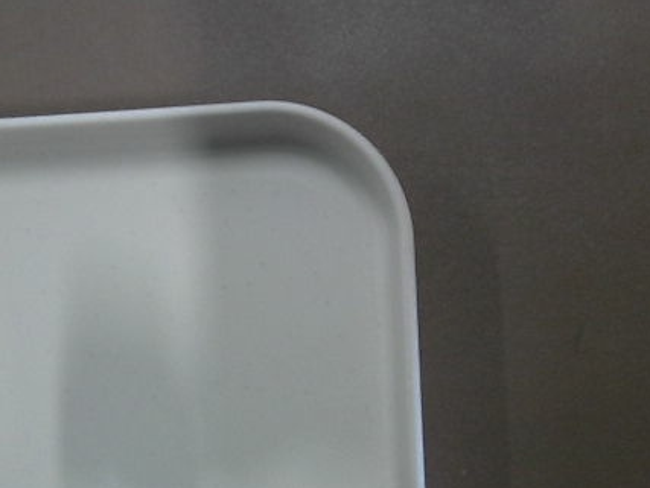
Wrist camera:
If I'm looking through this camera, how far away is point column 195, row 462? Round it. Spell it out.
Eighteen centimetres.
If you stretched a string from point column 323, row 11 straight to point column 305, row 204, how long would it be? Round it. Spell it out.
Five centimetres.
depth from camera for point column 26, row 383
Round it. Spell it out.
Eighteen centimetres.
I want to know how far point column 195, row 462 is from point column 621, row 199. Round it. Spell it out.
Thirteen centimetres.
